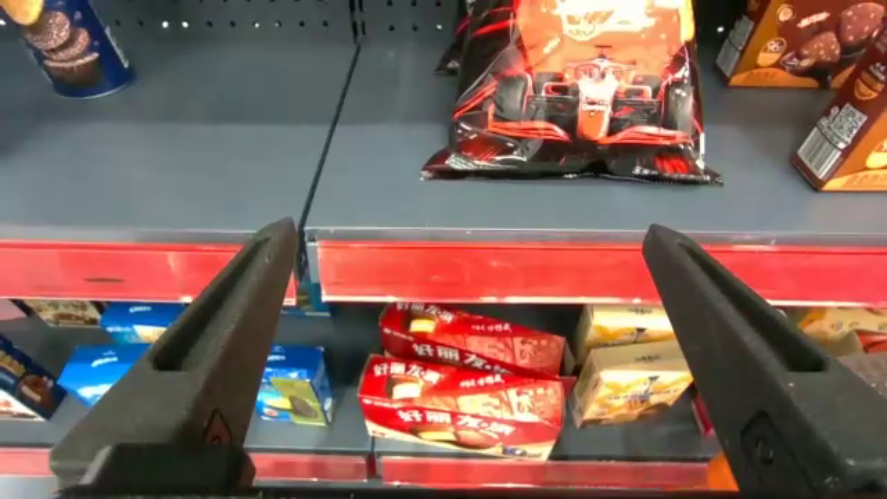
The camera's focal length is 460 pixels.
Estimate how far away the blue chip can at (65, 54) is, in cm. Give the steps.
True size ≈ 6.2 cm
Opposite edges: (42, 69), (107, 29)
Apparent size = √((107 − 42)² + (69 − 29)²) = 76 px
Depth = focal length × true size ÷ apparent size = 460 × 6.2 ÷ 76 = 37.5 cm
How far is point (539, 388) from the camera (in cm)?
51.7
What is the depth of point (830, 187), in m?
0.310
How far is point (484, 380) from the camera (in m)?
0.521
